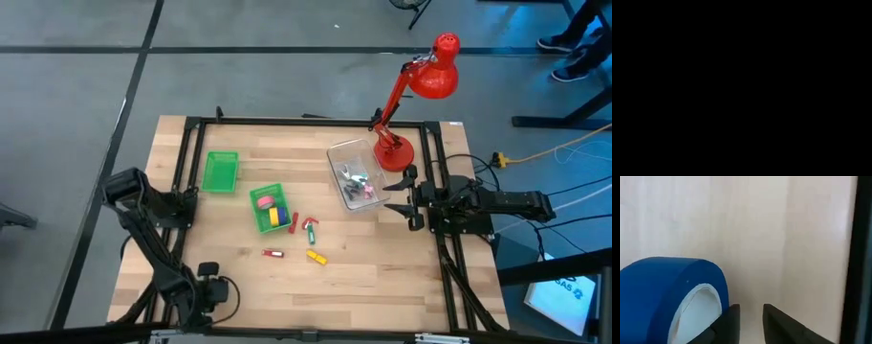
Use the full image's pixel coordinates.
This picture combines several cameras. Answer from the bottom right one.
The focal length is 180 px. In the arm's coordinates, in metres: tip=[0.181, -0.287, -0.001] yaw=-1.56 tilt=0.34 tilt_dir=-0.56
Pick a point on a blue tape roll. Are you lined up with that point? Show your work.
Blue tape roll: at (653, 306)
Going straight down, the gripper lands at: (746, 308)
Gap right in the image ≈ -0.047 m
Gap up in the image ≈ 0.013 m
Image right, in the arm's axes = (cos(yaw), sin(yaw)) = (cos(-1.56), sin(-1.56)) = (0.011, -1.000)
Image up, in the arm's axes = (-sin(yaw), cos(yaw)) = (1.000, 0.011)
Move = gap right * image right + gap up * image up = -0.047 * (0.011, -1.000) + 0.013 * (1.000, 0.011) = (0.012, 0.047) m
Goal = tip + move = (0.181, -0.287) + (0.012, 0.047) = (0.193, -0.240) m
Distance to move = sqrt(0.012^2 + 0.047^2) = 0.049 m
Lined up (within 0.02 m)? 0.049 >= 0.02, so no
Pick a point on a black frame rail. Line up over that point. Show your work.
Black frame rail: at (865, 261)
Going straight down, the gripper lands at: (746, 308)
Gap right in the image ≈ 0.083 m
Gap up in the image ≈ 0.031 m
Image right, in the arm's axes = (cos(yaw), sin(yaw)) = (cos(-1.56), sin(-1.56)) = (0.011, -1.000)
Image up, in the arm's axes = (-sin(yaw), cos(yaw)) = (1.000, 0.011)
Move = gap right * image right + gap up * image up = 0.083 * (0.011, -1.000) + 0.031 * (1.000, 0.011) = (0.032, -0.083) m
Goal = tip + move = (0.181, -0.287) + (0.032, -0.083) = (0.213, -0.370) m
Distance to move = sqrt(0.032^2 + (-0.083)^2) = 0.089 m
Lined up before the move (within 0.02 m)? 0.089 >= 0.02, so no
